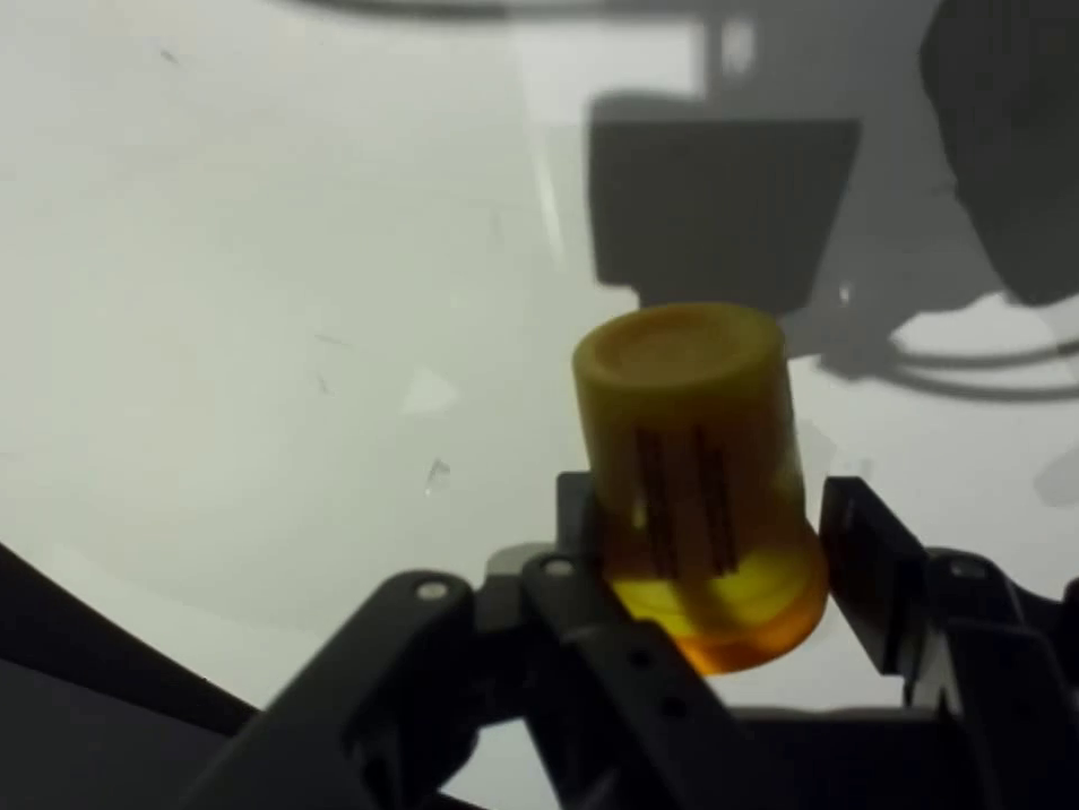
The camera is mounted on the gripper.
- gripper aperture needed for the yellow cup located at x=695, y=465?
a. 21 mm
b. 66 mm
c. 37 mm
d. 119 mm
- c
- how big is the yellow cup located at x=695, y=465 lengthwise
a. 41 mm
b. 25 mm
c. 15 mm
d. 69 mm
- d
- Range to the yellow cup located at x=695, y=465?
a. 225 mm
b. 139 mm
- b
